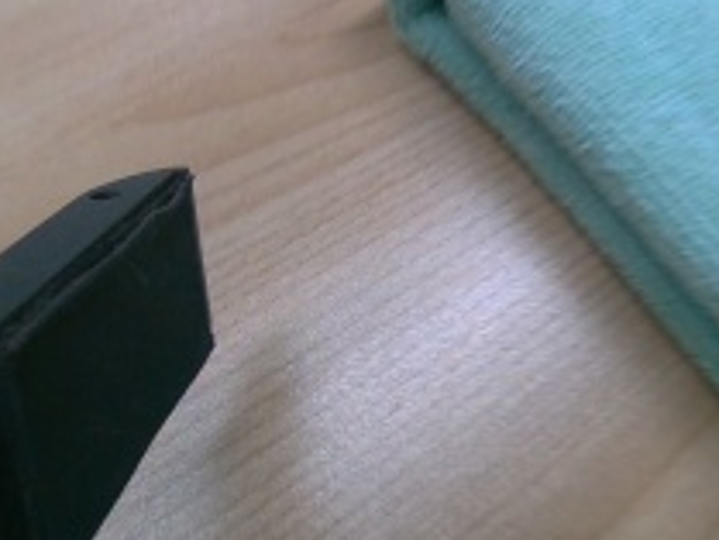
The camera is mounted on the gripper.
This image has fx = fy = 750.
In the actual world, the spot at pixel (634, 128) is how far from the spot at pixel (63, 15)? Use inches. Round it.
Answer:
Looks like 4 in.
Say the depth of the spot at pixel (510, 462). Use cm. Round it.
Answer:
That's 11 cm.
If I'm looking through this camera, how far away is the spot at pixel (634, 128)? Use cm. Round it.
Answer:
I'd estimate 11 cm.
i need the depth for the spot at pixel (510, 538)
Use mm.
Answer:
109 mm or so.
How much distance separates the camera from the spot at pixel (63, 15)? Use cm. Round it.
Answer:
I'd say 16 cm.
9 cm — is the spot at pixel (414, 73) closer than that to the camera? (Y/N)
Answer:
N
